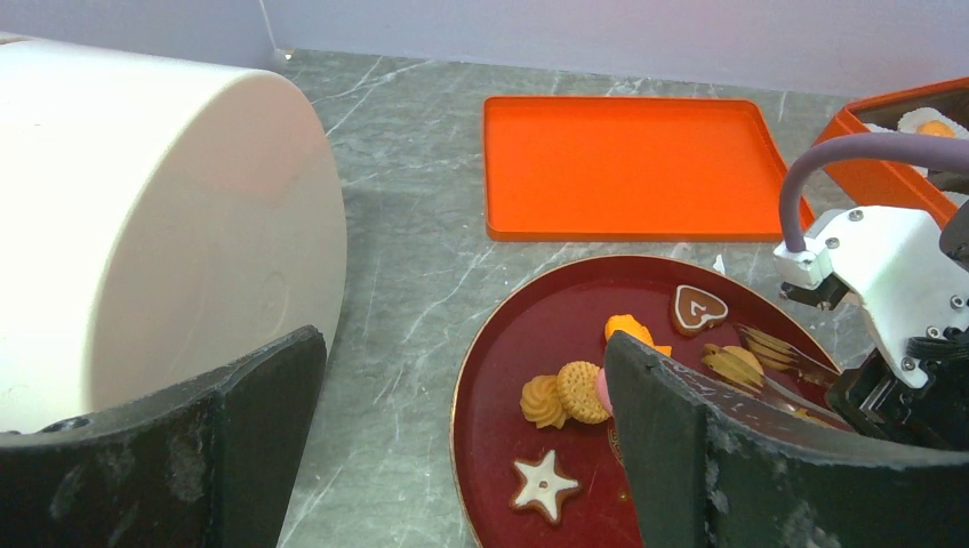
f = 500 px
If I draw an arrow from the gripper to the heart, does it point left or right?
right
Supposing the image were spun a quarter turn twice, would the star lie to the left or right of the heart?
right
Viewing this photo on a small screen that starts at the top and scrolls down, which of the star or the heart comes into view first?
the heart
